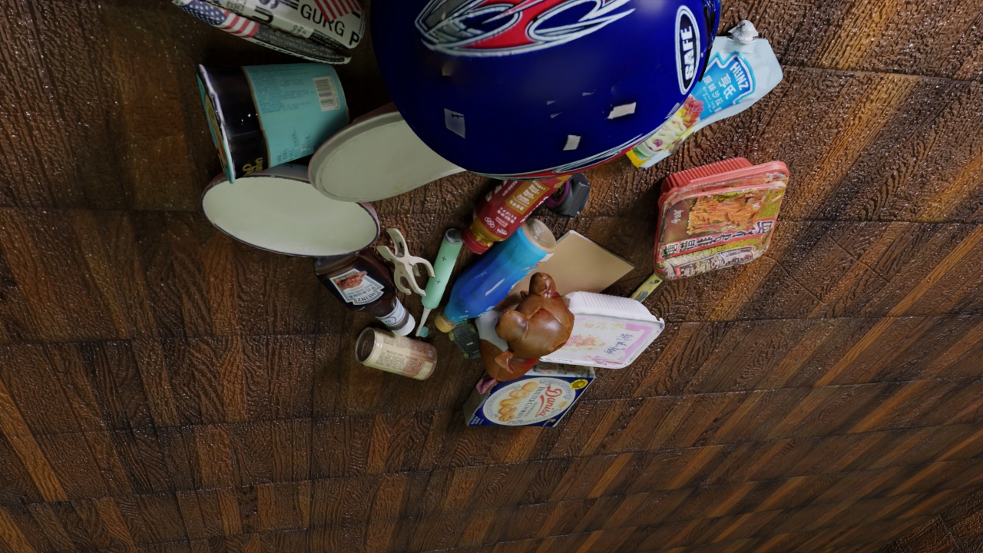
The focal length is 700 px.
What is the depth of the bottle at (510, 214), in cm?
85.2
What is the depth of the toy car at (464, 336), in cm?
108.4
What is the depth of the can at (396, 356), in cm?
106.3
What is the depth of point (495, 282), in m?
0.93
